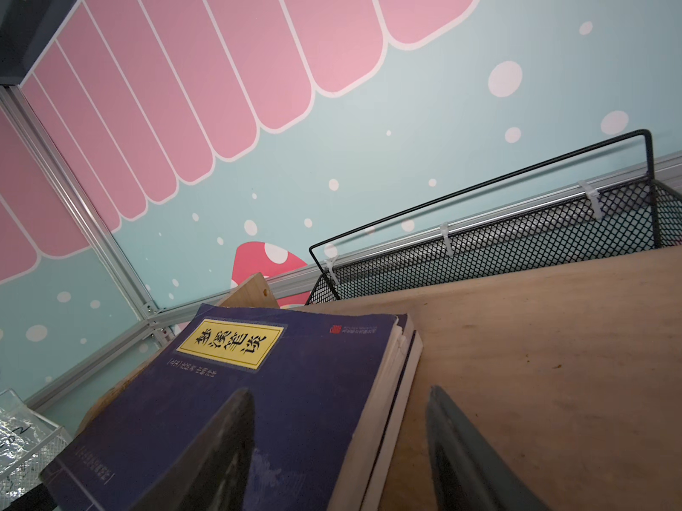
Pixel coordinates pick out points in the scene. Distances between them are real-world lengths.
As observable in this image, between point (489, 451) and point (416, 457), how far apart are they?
0.250ft

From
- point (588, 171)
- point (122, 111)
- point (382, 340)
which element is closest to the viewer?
point (382, 340)

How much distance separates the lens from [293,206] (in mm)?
457

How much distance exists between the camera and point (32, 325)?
540 mm

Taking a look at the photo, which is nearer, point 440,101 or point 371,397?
point 371,397

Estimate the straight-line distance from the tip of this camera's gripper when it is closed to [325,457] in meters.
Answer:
0.034

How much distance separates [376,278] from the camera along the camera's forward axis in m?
0.403

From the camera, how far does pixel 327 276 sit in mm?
426

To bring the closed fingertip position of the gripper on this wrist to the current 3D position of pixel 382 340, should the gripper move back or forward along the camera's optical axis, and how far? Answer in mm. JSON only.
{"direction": "forward", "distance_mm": 59}

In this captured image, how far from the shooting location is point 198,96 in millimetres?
440

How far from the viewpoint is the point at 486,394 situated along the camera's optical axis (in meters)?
0.142

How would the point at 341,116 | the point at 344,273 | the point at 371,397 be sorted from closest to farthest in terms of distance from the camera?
the point at 371,397 < the point at 341,116 < the point at 344,273

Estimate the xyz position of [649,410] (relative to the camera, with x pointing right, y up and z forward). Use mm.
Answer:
(115, -54, 109)

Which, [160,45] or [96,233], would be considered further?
[96,233]

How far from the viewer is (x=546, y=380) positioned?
13.5 centimetres

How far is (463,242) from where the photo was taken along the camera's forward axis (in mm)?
337

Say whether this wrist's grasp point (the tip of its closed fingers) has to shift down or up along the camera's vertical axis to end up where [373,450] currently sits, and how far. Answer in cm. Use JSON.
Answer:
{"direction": "down", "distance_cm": 3.2}

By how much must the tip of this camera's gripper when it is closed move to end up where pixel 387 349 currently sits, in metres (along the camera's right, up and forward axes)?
(0.026, 0.002, 0.055)

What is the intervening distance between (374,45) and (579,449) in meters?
0.372

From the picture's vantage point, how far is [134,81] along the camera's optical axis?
0.469 metres

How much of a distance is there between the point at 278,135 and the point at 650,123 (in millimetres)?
417

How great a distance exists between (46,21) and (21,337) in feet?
1.720

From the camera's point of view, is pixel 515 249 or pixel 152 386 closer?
pixel 152 386

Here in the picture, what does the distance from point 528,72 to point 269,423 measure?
1.200ft

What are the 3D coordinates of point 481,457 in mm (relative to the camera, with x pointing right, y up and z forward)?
(31, -42, 66)

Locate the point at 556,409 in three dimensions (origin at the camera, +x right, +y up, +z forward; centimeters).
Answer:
(9.0, -6.1, 12.3)

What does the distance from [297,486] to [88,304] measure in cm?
73.1
